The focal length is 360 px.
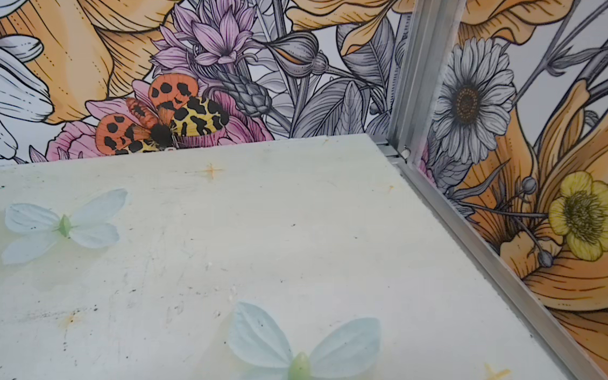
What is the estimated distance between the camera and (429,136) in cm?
48.8

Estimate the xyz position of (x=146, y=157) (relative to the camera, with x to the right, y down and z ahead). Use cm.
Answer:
(-17.6, -3.1, 40.2)

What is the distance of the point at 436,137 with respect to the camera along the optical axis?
0.476 meters

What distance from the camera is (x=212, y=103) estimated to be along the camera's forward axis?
1.433 feet

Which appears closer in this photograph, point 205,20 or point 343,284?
point 343,284

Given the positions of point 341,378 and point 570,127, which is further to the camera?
point 570,127

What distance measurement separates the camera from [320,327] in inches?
9.52

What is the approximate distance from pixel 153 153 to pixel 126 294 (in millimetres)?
197

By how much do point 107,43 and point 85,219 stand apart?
0.172m

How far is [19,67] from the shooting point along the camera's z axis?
36.2 cm

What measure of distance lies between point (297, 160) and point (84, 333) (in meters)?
0.262

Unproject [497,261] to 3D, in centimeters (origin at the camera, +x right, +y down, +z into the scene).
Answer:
(19.5, 7.0, 37.1)

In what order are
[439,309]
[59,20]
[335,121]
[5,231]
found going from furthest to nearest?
[335,121] > [59,20] > [5,231] > [439,309]

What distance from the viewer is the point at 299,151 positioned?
17.03 inches

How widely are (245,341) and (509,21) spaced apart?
1.159ft

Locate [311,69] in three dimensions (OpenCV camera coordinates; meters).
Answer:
(0.007, -0.130, 0.449)

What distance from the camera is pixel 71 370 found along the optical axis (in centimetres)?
20.5

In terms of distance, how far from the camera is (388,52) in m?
0.465

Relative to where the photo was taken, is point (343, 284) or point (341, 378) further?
point (343, 284)

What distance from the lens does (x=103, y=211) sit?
32.6 cm

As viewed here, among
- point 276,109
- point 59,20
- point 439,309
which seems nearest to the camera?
point 439,309

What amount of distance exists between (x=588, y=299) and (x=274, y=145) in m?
0.328

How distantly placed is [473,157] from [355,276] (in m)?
0.217
